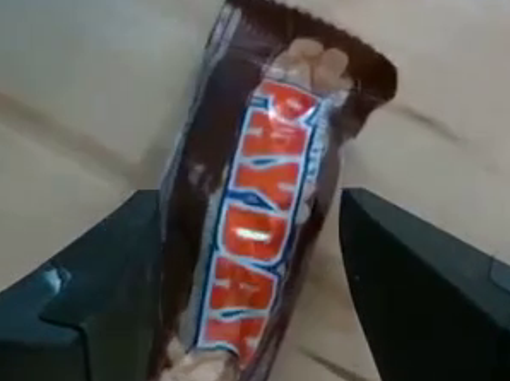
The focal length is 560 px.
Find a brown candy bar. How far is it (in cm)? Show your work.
Location: (293, 86)
Edges: (163, 196), (305, 258)
Apparent size = sqrt((305 - 163)^2 + (258 - 196)^2) = 155 px
True size: about 2.8 cm
Distance = focal length * true size / apparent size = 560 * 2.8 / 155 = 10.1 cm
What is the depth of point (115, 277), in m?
0.069
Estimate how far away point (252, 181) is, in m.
0.099
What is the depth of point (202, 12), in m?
0.135
